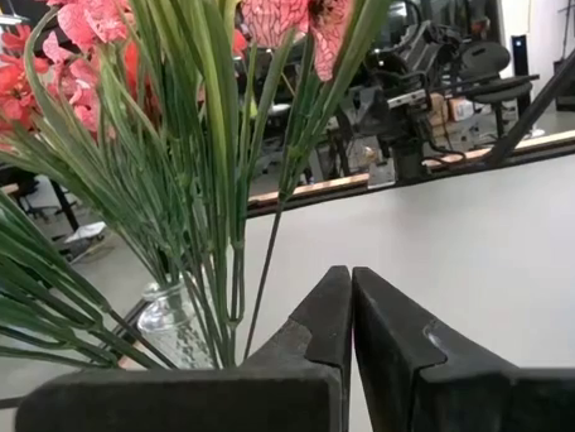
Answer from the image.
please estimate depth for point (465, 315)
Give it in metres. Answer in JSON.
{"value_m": 0.372}
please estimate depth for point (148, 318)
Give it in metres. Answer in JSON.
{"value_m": 0.372}
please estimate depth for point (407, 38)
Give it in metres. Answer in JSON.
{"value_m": 0.719}
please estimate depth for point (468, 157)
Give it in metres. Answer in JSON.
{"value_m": 0.762}
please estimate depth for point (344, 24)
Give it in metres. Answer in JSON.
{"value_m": 0.106}
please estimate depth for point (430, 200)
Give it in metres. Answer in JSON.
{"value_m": 0.656}
